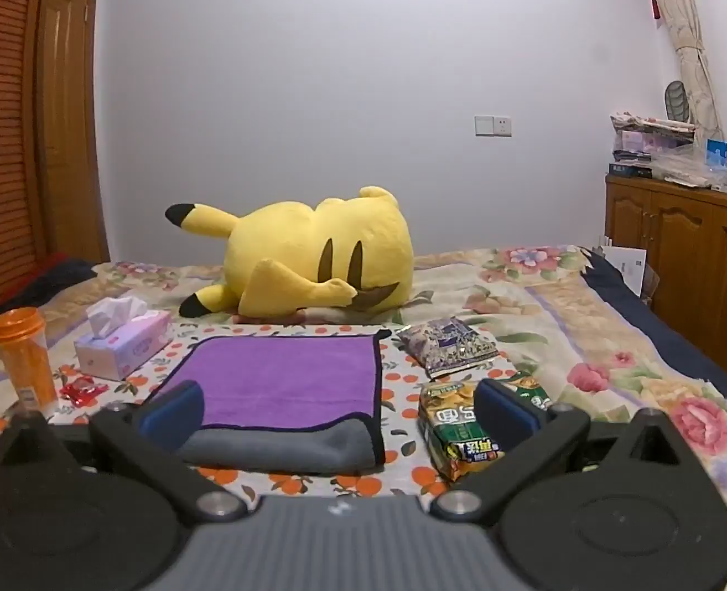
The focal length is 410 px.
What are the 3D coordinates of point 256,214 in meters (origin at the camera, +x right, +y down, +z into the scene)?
(-0.221, -0.167, 0.818)

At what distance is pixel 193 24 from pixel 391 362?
6.379 ft

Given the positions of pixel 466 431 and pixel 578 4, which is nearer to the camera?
pixel 466 431

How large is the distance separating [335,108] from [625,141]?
53.66 inches

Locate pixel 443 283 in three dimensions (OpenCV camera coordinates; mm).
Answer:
(188, -29, 953)

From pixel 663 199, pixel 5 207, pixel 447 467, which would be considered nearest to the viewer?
pixel 447 467

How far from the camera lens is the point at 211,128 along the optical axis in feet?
5.721

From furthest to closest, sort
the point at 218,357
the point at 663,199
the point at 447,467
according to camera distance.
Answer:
1. the point at 663,199
2. the point at 218,357
3. the point at 447,467

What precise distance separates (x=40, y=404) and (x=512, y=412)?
0.560m

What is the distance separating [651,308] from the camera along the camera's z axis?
1379mm

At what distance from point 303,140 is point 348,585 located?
6.180 feet

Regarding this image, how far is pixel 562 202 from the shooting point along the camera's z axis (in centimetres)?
176.3

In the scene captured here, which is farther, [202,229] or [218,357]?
[202,229]

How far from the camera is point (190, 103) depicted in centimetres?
170.5

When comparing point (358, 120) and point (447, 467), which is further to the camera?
point (358, 120)

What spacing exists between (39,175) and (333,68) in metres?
1.308

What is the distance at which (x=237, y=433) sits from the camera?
394 millimetres

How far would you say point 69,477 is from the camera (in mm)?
52

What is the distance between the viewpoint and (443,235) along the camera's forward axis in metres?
1.860

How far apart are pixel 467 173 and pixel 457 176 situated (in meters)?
0.049

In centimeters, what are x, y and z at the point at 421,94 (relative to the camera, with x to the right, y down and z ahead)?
(26.9, -89.4, 166.1)

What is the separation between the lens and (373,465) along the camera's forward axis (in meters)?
0.363

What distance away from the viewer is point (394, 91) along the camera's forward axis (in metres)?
1.664
